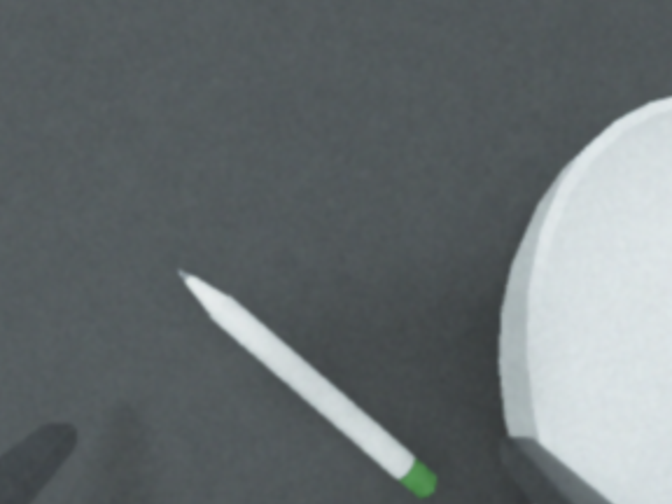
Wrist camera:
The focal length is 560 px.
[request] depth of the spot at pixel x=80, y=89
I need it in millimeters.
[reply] 156 mm
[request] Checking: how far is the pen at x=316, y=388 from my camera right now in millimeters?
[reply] 146 mm
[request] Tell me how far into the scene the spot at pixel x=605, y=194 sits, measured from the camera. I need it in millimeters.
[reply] 178 mm
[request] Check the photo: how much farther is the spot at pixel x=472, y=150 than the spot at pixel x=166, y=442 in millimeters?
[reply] 54 mm
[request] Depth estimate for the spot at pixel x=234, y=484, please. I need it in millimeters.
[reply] 140 mm
